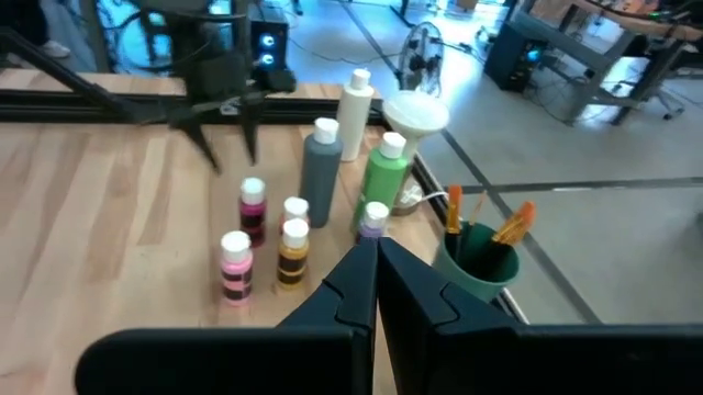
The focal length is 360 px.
real length of the white bottle at pixel (355, 102)? A rough figure will do.
I'd say 162 millimetres.

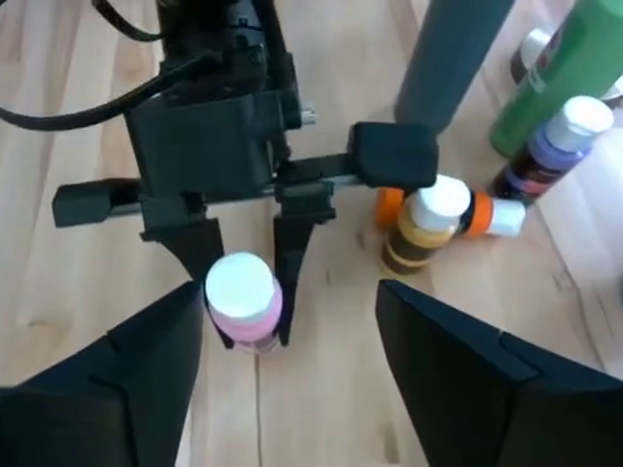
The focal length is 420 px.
real length of the purple bottle at pixel (561, 144)? A rough figure will do.
I'd say 82 millimetres.

